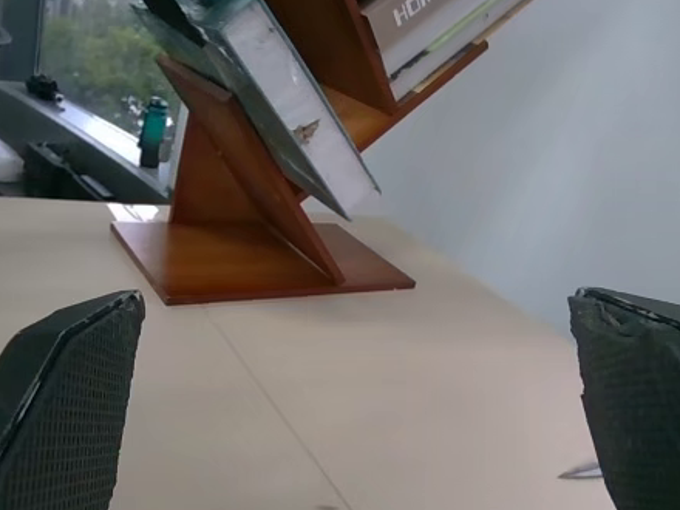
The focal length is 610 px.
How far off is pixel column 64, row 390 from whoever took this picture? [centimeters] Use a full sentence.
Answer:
Pixel column 64, row 390 appears at a camera distance of 7.0 cm.
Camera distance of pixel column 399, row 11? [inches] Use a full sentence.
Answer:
Pixel column 399, row 11 is at a depth of 20.2 in.
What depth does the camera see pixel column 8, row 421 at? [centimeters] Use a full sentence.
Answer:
The z-distance from the camera to pixel column 8, row 421 is 6.2 cm.
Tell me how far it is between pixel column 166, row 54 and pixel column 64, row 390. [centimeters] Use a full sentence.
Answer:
The direct distance between pixel column 166, row 54 and pixel column 64, row 390 works out to 56.4 cm.
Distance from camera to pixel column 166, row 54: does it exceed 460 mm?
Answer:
yep
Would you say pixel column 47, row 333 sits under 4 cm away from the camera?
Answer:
nope
